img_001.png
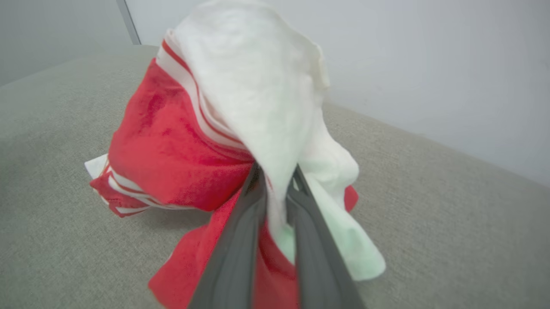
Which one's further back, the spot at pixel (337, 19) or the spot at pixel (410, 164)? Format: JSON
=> {"answer": "spot at pixel (337, 19)"}
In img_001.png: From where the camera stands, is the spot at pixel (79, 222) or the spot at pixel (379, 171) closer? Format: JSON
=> {"answer": "spot at pixel (79, 222)"}
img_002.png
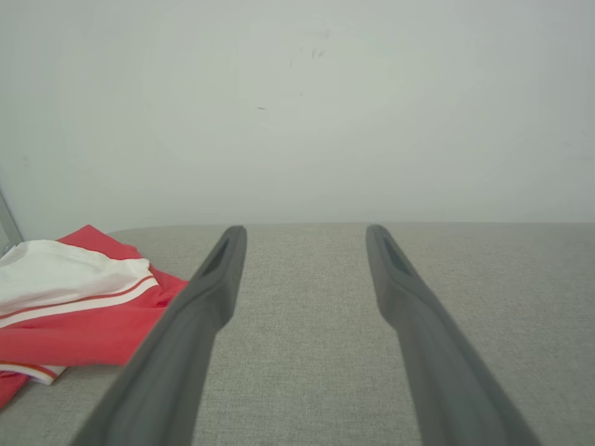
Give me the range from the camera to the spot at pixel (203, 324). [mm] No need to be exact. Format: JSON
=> {"answer_mm": 77}
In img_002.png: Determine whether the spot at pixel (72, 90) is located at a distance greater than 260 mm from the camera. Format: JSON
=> {"answer": true}
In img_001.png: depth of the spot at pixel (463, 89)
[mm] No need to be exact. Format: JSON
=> {"answer_mm": 346}
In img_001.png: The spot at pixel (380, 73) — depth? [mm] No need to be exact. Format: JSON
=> {"answer_mm": 409}
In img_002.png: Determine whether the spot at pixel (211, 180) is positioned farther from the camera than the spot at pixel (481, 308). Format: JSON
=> {"answer": true}
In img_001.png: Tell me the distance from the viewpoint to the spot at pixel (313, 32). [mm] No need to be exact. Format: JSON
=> {"answer_mm": 442}
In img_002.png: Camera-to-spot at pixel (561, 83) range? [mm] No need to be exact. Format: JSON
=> {"answer_mm": 505}
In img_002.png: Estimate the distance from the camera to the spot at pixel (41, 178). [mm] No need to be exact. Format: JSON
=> {"answer_mm": 670}
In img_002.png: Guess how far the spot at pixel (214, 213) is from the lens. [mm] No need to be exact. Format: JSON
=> {"answer_mm": 673}
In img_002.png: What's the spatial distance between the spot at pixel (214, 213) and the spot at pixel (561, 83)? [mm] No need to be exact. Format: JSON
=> {"answer_mm": 727}
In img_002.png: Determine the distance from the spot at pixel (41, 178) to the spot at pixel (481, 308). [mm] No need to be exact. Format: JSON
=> {"answer_mm": 848}
